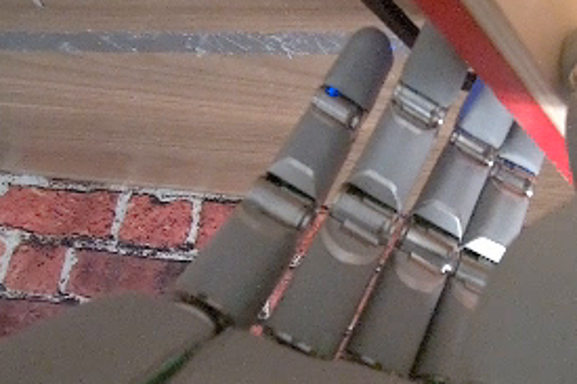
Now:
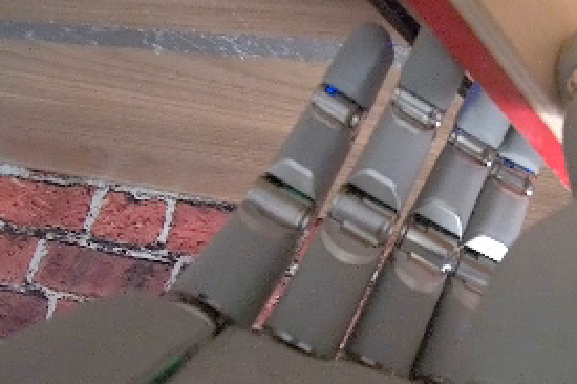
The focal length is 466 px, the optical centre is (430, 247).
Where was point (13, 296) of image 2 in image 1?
[48, 307]
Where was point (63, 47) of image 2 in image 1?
[100, 55]
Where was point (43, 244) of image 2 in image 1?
[71, 253]
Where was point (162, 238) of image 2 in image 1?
[191, 238]
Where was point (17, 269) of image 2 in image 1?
[49, 279]
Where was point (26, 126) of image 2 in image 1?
[50, 136]
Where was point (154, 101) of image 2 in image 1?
[189, 104]
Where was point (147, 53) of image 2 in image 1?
[188, 56]
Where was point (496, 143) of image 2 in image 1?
moved
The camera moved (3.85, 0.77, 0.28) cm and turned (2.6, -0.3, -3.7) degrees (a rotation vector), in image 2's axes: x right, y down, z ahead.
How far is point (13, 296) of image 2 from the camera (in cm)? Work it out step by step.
In image 1: (48, 307)
Lens distortion: small
Without the rotation = (48, 307) rotated by (-2.6, 0.3, 3.7) degrees = (46, 303)
Shift in x = 46 - 13 = 33 px
Pixels from centre = 46 - 430 = -384 px
Depth = (focal length * move right - pixels from centre * move ahead) / shift = (466 * 3.85 - (-384) * 0.28) / 33 = (1794.1 - (-107.52)) / 33 = 1901.62 / 33 = 57.6 cm
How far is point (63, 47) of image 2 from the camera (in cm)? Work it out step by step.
In image 1: (100, 55)
Lens distortion: small, but non-square pixels can throw off triangulation
Depth by eye ≈ 33.0 cm
